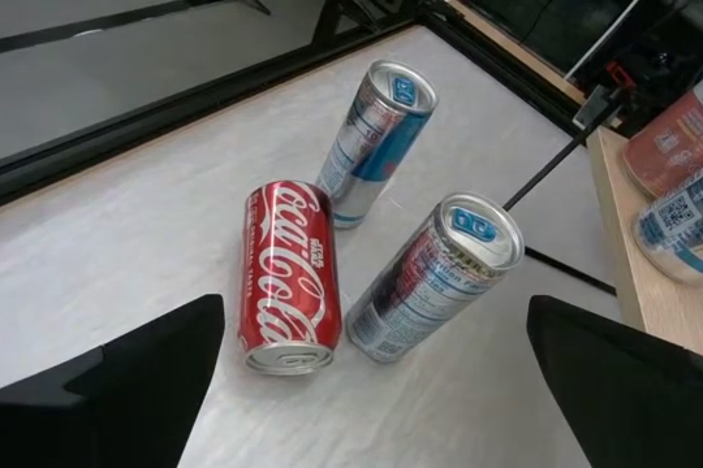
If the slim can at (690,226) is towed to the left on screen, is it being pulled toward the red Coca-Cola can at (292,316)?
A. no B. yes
B
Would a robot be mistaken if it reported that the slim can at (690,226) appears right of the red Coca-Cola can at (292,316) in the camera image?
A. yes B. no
B
